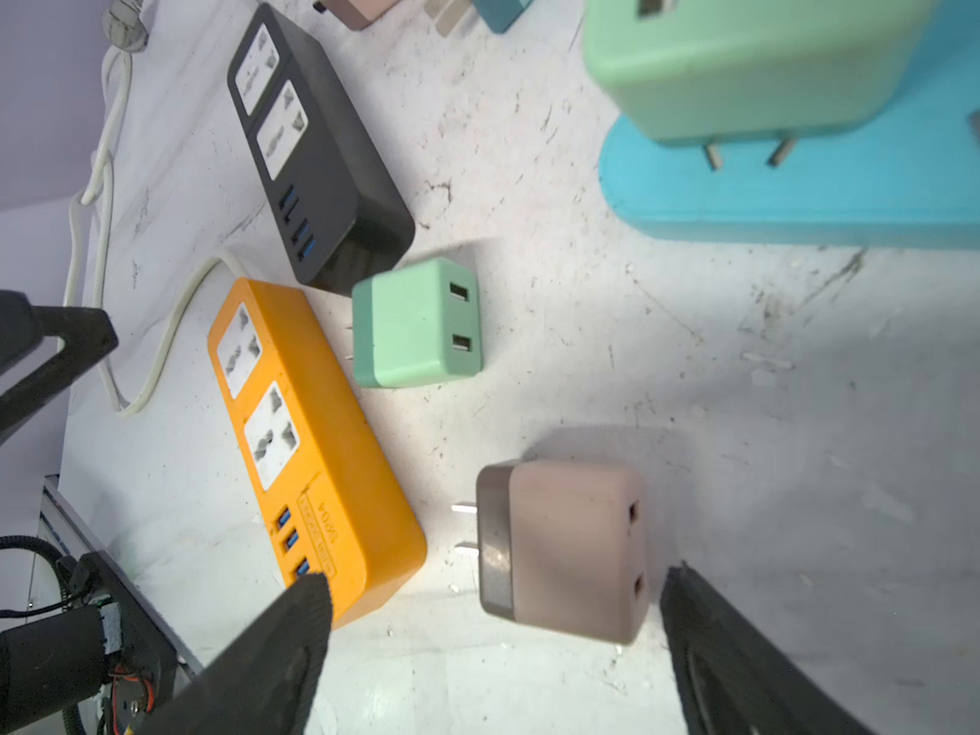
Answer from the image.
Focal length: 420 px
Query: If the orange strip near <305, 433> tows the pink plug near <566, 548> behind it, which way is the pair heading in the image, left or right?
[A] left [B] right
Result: [A] left
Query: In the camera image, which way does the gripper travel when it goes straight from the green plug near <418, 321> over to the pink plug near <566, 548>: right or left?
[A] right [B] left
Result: [A] right
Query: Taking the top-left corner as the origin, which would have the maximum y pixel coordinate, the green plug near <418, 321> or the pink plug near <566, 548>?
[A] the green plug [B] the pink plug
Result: [B] the pink plug
